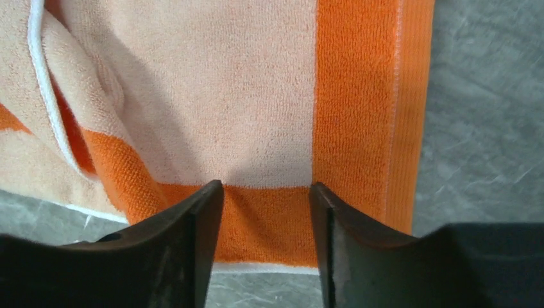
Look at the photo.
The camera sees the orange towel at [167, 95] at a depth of 0.156 m.
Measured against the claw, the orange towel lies left.
